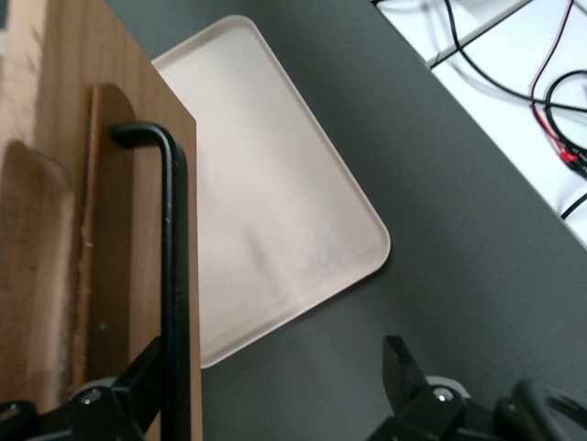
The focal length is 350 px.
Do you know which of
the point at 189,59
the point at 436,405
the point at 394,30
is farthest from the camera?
the point at 189,59

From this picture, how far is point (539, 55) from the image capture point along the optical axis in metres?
0.419

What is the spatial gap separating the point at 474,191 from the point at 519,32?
0.214 meters

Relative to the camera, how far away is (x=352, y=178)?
40.9 cm

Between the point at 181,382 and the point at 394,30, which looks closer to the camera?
the point at 181,382

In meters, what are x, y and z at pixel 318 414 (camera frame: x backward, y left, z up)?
(-0.369, -0.022, -0.203)

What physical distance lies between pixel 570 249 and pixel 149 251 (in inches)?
16.05

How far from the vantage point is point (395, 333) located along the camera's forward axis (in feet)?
1.227

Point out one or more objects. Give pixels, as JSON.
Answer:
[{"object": "thin black wire handle", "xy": [173, 277]}]

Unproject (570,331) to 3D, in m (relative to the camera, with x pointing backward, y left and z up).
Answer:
(-0.353, -0.275, -0.111)

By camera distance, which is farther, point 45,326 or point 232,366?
point 232,366

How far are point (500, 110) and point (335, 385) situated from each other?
0.364 m

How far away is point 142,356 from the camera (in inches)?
4.88

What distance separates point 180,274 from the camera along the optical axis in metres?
0.133

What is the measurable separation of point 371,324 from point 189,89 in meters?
0.372

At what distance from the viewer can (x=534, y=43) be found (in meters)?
0.423

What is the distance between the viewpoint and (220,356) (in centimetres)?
39.2

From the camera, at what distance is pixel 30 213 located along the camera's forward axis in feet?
0.403
